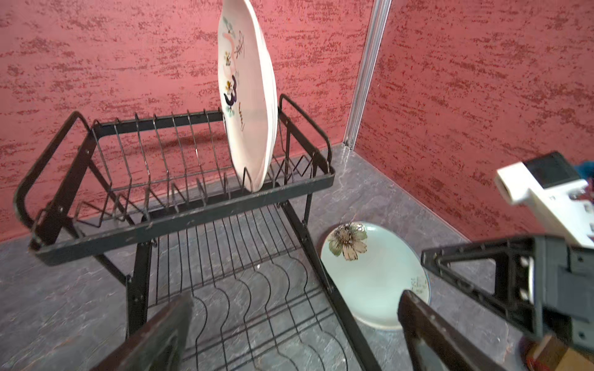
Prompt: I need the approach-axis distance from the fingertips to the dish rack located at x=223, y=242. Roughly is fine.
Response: The dish rack: 0.27 metres.

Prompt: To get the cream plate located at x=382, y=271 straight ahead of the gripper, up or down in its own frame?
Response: Move the gripper down.

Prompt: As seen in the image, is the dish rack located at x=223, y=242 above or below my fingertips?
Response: In the image, the dish rack located at x=223, y=242 is above the fingertips.

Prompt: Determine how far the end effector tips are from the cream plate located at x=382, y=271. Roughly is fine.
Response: My estimate: 0.38 metres.

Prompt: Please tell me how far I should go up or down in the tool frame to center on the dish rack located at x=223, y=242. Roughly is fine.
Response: The gripper should go 0.20 metres down.

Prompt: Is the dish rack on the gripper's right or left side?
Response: Left, I think.

